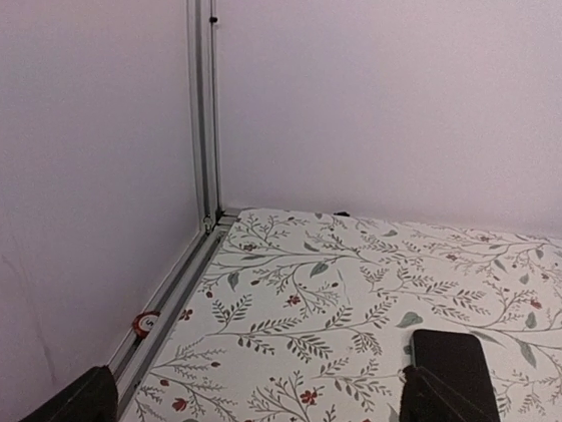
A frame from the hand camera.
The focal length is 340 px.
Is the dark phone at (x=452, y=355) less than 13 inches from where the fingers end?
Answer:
Yes
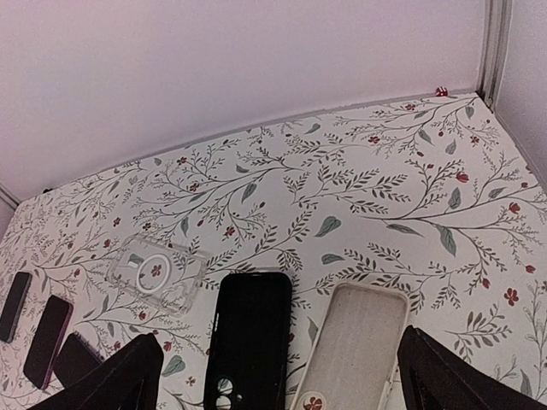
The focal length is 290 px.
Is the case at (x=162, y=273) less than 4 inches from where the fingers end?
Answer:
No
